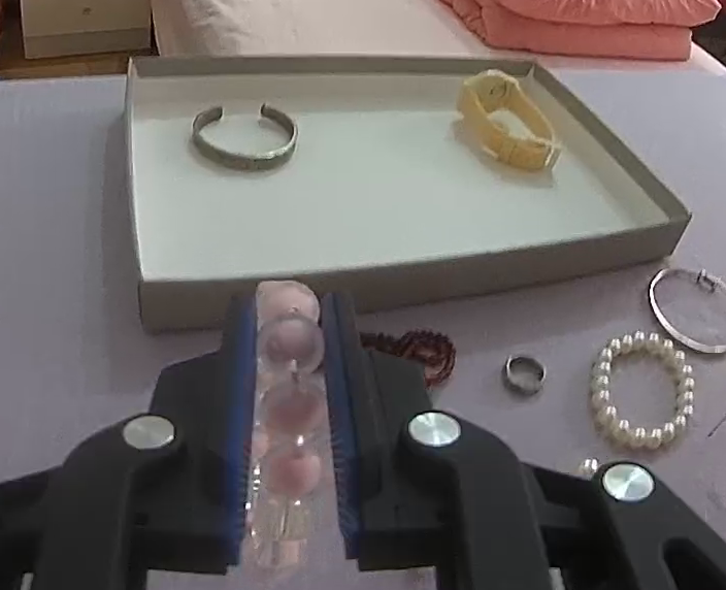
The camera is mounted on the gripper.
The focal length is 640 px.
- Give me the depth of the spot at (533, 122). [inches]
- Close to 17.3 in.
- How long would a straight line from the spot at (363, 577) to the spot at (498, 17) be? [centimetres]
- I get 130.2 cm.
